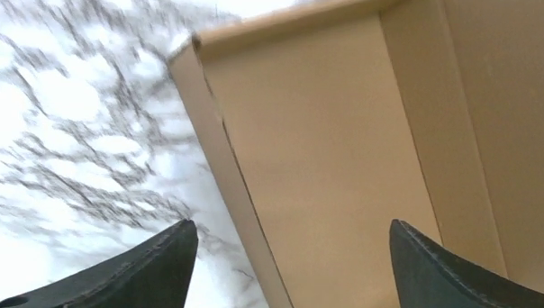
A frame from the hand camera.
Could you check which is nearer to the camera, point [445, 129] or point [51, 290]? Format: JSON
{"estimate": "point [51, 290]"}
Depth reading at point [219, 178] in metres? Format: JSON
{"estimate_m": 0.250}
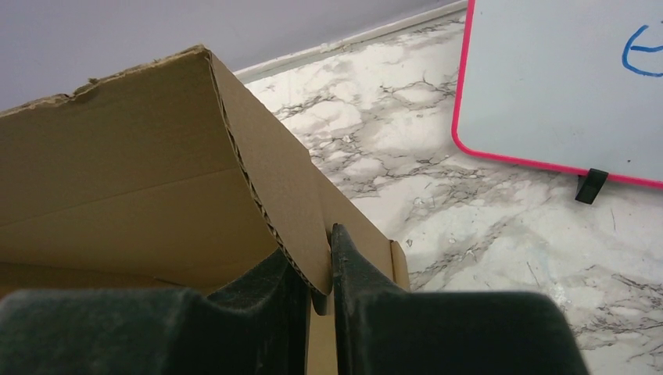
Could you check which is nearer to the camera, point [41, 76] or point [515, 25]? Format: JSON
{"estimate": "point [515, 25]"}
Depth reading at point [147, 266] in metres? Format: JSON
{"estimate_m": 0.261}
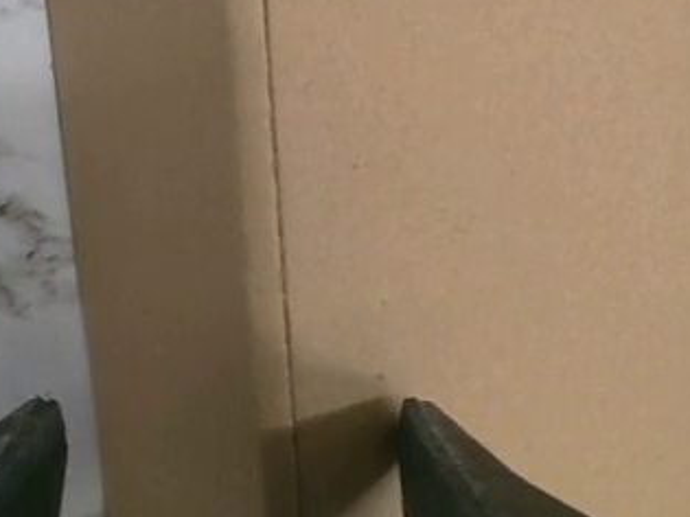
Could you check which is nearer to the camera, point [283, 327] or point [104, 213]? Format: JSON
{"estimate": "point [283, 327]"}
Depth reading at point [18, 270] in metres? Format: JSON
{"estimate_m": 0.172}
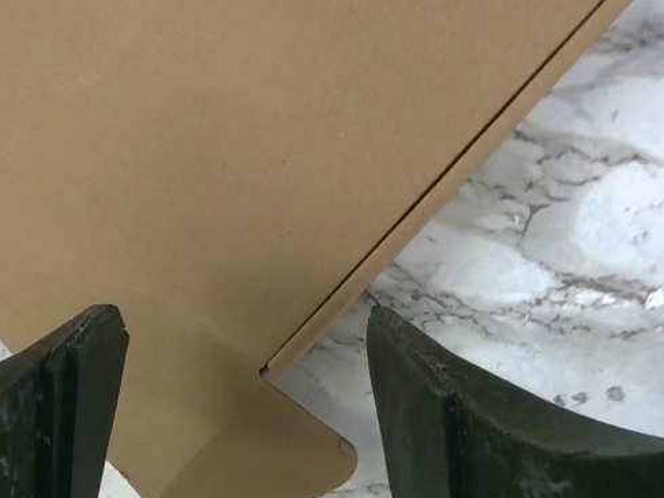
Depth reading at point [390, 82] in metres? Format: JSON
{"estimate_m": 0.180}
